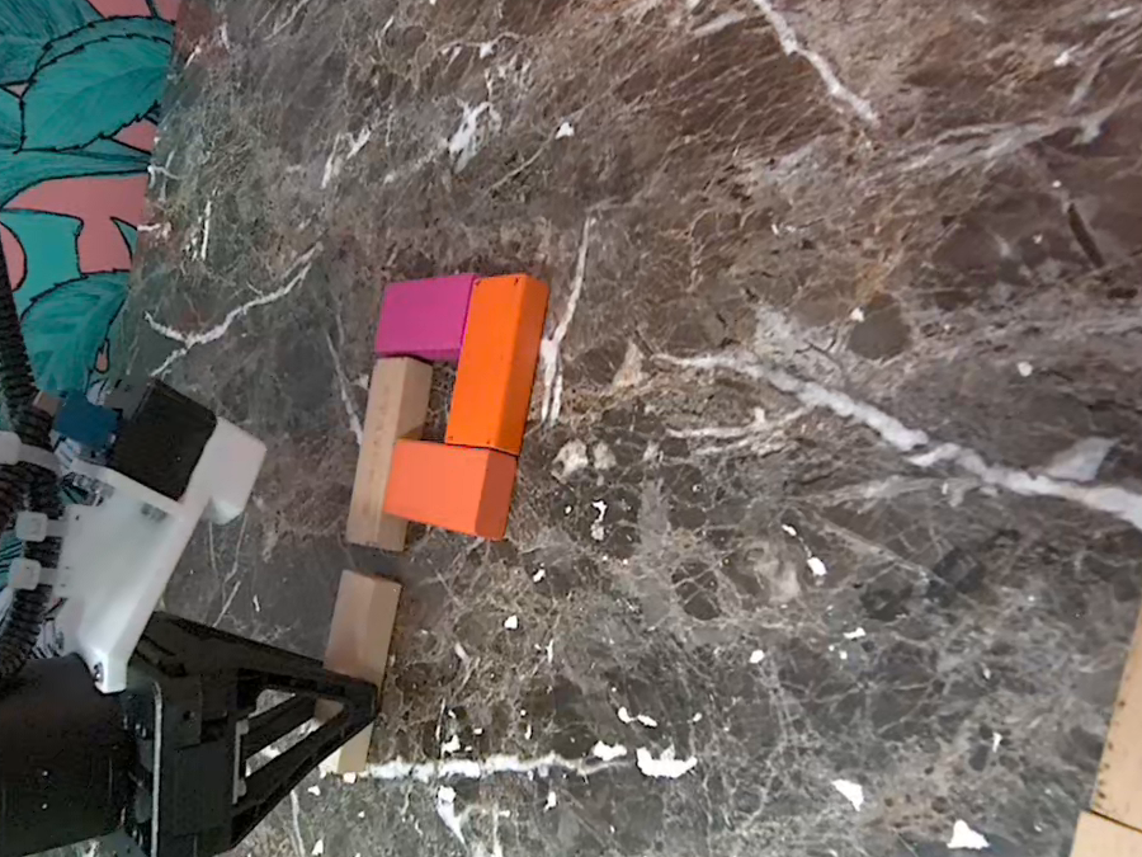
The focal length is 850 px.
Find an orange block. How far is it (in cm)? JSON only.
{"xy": [506, 309], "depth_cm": 31.4}
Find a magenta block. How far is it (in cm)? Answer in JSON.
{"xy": [421, 324], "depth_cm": 35.0}
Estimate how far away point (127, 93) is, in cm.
68.6
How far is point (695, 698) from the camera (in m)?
0.251
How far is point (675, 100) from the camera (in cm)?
29.1
